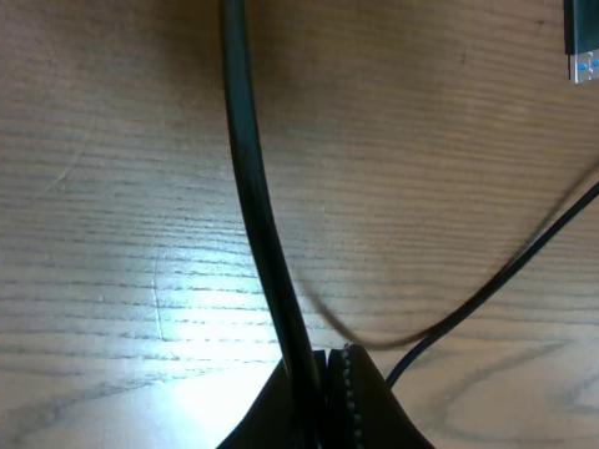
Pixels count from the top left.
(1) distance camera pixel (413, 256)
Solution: 19 centimeters
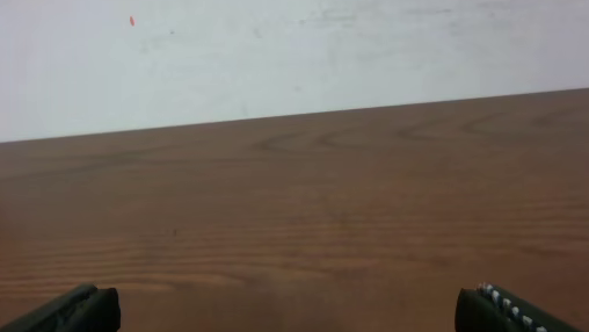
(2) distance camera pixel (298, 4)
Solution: 55 centimeters
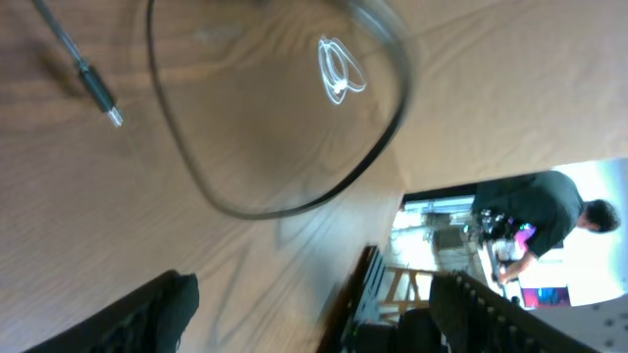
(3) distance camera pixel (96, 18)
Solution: 26 centimeters
